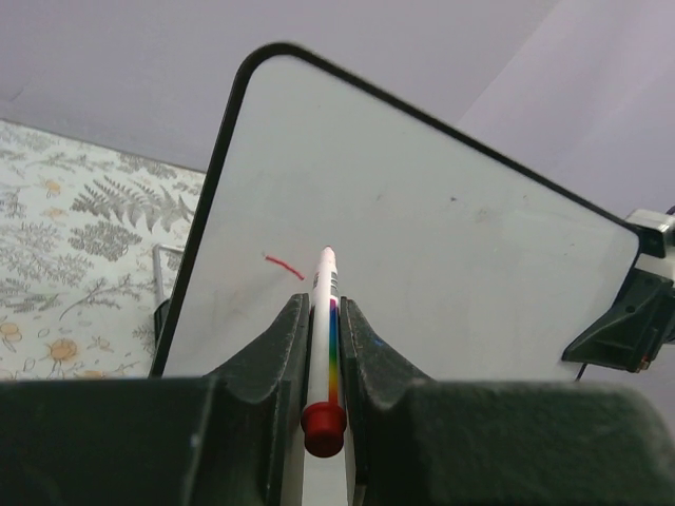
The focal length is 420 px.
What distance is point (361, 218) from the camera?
0.244 metres

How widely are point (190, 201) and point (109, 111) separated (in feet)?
0.524

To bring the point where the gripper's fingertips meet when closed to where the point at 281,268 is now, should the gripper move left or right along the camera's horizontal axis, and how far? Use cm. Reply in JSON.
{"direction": "left", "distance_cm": 2.5}

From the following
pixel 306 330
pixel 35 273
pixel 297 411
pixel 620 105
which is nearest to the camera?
pixel 297 411

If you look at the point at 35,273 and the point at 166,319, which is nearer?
the point at 166,319

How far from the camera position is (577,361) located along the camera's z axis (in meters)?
0.397

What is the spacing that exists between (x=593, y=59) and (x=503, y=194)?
2.205 feet

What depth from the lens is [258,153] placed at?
0.206 metres

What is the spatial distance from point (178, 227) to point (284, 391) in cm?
47.6

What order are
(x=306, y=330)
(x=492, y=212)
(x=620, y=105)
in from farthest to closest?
(x=620, y=105) > (x=492, y=212) > (x=306, y=330)

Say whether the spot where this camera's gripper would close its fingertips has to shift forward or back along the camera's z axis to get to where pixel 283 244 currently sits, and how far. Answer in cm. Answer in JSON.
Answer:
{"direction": "forward", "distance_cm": 7.6}

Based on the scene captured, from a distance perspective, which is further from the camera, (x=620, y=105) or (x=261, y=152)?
(x=620, y=105)

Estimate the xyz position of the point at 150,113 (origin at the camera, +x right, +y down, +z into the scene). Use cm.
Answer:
(-25.2, -20.2, 57.8)

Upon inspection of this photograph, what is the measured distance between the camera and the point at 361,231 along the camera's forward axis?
24.6 cm

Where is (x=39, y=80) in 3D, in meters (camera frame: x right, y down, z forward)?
(-0.343, -0.209, 0.483)

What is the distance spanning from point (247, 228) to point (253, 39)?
47.4 cm

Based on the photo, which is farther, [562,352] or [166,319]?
[562,352]

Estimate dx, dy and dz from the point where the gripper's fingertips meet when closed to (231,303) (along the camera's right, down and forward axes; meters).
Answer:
(-0.051, 0.007, 0.071)

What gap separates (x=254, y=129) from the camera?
20.1 cm

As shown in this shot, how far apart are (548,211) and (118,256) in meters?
0.395

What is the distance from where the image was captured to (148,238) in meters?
0.457

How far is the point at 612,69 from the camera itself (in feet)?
2.414

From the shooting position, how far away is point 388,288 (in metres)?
0.267

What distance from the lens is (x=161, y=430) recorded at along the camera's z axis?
0.103 ft

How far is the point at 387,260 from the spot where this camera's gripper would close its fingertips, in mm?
119

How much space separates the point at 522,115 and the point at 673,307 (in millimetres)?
558

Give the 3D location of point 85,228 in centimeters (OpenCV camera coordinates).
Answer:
(-24.5, -2.9, 41.3)
